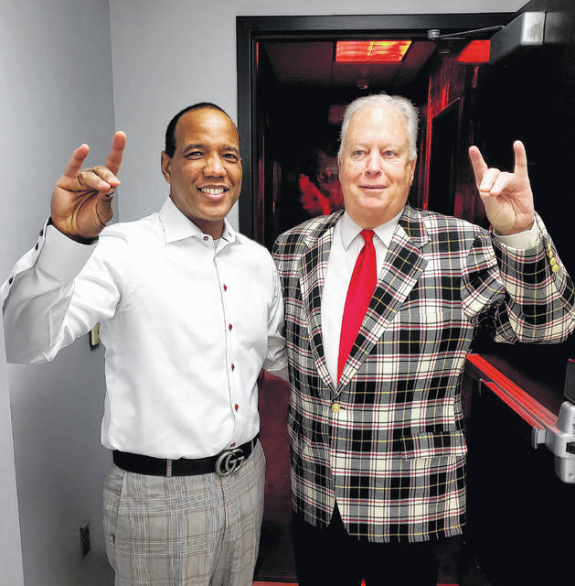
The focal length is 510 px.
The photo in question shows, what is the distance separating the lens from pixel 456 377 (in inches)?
57.2

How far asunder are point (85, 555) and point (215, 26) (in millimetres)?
2111

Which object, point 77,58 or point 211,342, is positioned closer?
point 211,342

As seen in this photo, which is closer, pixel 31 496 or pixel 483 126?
pixel 31 496

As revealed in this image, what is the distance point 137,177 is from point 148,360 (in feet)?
3.60

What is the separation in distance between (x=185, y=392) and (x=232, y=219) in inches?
41.3

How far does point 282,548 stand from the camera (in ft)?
8.17

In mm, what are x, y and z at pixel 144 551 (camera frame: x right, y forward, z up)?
(-370, 1327, -671)

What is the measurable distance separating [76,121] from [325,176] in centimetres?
252

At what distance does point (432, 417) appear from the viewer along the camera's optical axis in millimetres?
1433

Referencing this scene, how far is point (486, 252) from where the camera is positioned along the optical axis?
1.40m

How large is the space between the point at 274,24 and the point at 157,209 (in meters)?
0.89

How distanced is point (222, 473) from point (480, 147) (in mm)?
1679

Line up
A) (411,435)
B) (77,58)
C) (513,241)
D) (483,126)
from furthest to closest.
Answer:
(483,126), (77,58), (411,435), (513,241)

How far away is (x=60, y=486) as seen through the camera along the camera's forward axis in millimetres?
1734

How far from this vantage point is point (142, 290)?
4.31ft

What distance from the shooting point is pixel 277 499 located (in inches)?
107

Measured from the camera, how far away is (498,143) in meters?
1.94

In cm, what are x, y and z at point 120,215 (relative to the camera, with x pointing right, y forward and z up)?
(-71, 217, 33)

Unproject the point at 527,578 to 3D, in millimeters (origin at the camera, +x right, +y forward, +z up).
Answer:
(816, 1741, -971)

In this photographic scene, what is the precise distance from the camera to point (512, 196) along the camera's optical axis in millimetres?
1141

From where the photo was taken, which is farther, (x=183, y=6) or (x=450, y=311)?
(x=183, y=6)

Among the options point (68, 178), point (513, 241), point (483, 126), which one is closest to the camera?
point (68, 178)
